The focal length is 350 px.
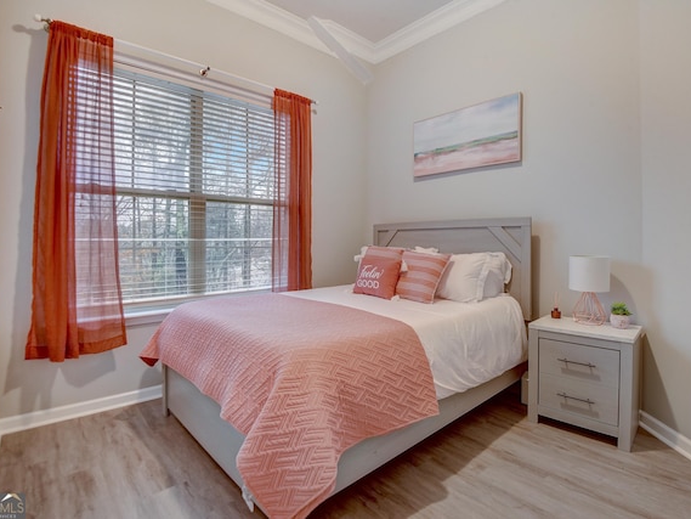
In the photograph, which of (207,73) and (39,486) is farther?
(207,73)

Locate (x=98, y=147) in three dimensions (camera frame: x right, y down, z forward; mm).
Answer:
(-1560, -705, 2191)

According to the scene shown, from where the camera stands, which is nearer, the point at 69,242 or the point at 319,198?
the point at 69,242

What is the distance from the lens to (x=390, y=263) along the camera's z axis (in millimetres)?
2702

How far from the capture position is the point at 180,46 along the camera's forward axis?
8.52ft

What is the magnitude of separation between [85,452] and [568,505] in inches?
91.5

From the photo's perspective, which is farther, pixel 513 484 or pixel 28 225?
pixel 28 225

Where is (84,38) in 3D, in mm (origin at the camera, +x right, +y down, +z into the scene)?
(-1611, -1361, 2135)

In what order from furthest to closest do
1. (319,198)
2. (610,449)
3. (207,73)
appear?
(319,198) > (207,73) > (610,449)

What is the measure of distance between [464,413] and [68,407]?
2.45 meters

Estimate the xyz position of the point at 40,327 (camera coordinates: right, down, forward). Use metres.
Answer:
(-1.81, 0.40, 2.05)

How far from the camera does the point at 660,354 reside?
2087 mm

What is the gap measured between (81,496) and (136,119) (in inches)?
87.9

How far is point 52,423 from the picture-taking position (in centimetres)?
211

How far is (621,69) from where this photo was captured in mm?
2261

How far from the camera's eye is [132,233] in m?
2.46

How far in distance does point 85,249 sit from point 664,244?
3.41 m

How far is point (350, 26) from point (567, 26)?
5.91ft

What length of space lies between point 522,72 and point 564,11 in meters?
0.42

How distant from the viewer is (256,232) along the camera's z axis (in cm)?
315

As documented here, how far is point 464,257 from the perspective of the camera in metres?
2.65

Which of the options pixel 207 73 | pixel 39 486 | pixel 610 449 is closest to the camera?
pixel 39 486

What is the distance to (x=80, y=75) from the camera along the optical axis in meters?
2.12
